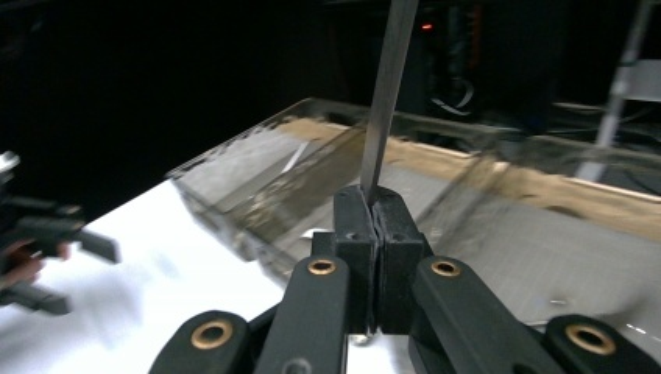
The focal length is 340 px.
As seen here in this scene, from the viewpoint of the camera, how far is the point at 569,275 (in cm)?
29.5

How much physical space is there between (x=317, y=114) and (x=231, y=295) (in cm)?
32.9

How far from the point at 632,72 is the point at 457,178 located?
1.46 meters

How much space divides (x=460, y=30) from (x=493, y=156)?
1596 mm

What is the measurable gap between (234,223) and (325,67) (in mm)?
1066

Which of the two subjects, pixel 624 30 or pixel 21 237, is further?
pixel 624 30

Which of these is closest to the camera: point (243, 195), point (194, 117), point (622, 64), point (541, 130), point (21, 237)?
point (21, 237)

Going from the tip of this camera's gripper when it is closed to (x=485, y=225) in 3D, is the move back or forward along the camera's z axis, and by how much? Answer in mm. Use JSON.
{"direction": "forward", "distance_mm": 220}

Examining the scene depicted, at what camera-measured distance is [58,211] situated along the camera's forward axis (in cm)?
31.9

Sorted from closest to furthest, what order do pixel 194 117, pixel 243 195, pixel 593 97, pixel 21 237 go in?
1. pixel 21 237
2. pixel 243 195
3. pixel 194 117
4. pixel 593 97

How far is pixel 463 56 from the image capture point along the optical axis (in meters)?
1.72

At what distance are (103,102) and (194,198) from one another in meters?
0.49

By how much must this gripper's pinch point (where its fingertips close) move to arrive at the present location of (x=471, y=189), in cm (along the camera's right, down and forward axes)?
(12.8, -0.4, 21.4)

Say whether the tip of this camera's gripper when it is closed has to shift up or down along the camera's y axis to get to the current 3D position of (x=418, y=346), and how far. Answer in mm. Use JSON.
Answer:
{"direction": "down", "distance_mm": 27}

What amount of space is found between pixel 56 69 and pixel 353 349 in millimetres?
746

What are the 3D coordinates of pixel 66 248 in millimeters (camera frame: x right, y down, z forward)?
(-254, 59, 324)

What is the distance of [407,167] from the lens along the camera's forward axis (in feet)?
1.55

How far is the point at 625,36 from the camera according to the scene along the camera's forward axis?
159.8 centimetres

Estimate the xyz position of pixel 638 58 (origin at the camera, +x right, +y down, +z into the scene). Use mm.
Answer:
(1141, -476, 1250)

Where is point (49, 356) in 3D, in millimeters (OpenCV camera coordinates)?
(-289, 174, 346)

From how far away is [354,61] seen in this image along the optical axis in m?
1.41

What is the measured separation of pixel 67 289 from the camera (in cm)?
42.3

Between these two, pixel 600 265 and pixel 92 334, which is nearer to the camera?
pixel 600 265

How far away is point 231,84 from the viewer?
3.159 feet

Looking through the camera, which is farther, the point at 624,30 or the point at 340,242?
the point at 624,30

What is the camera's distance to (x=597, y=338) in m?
0.05

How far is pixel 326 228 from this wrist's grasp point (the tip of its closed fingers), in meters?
0.30
